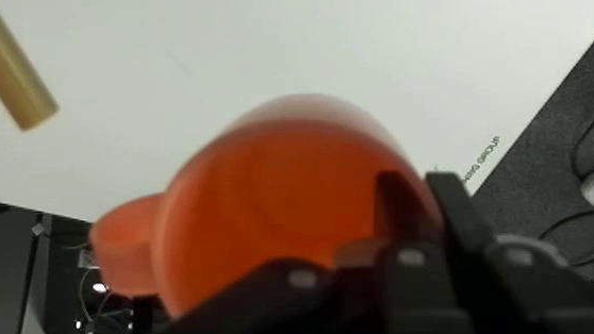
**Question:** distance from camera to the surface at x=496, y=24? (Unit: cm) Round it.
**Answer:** Roughly 55 centimetres

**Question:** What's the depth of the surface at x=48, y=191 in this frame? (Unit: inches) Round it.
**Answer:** Roughly 24 inches

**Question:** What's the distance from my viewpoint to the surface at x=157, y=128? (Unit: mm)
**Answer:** Roughly 577 millimetres

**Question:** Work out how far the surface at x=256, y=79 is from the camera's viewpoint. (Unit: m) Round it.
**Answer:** Roughly 0.56 metres

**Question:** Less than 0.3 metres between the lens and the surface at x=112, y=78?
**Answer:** No

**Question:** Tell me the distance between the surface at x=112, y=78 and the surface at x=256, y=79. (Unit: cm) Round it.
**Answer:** Roughly 10 centimetres

